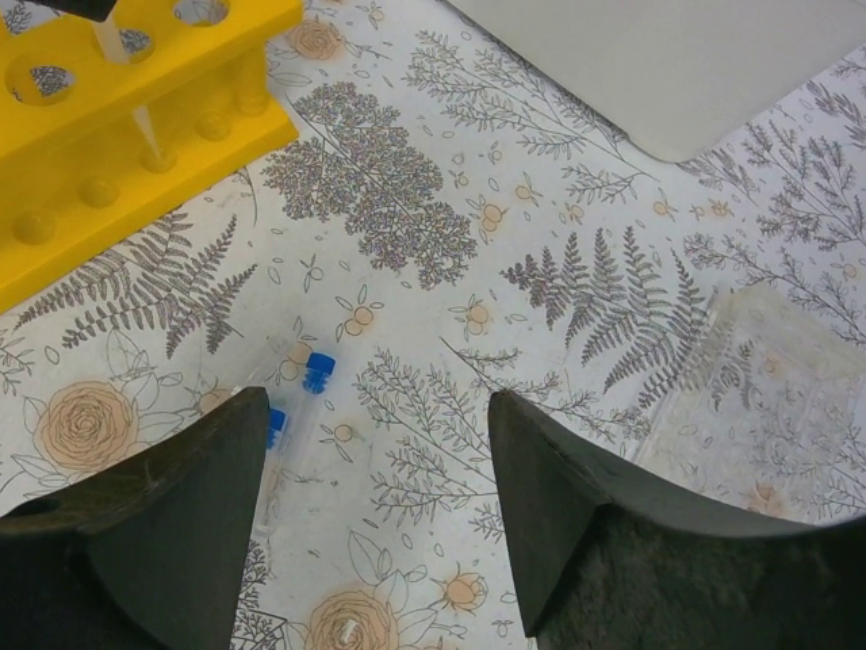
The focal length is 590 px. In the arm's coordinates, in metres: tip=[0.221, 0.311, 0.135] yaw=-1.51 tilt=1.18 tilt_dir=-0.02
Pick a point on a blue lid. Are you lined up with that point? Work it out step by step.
Blue lid: pixel (321, 362)
Spot straight below the gripper: (330, 453)
Offset right in the picture ≈ -0.006 m
Offset up in the picture ≈ 0.040 m
Picture right, in the arm's axes = (cos(yaw), sin(yaw)) = (cos(-1.51), sin(-1.51)) = (0.061, -0.998)
Picture up, in the arm's axes = (-sin(yaw), cos(yaw)) = (0.998, 0.061)
Move = offset right · picture right + offset up · picture up = -0.006 · (0.061, -0.998) + 0.040 · (0.998, 0.061) = (0.040, 0.008) m
Target = tip + move = (0.221, 0.311) + (0.040, 0.008) = (0.261, 0.319) m
Length of the move = √(0.040² + 0.008²) = 0.041 m
Lined up (within 0.02 m)? 0.041 ≥ 0.02, so no
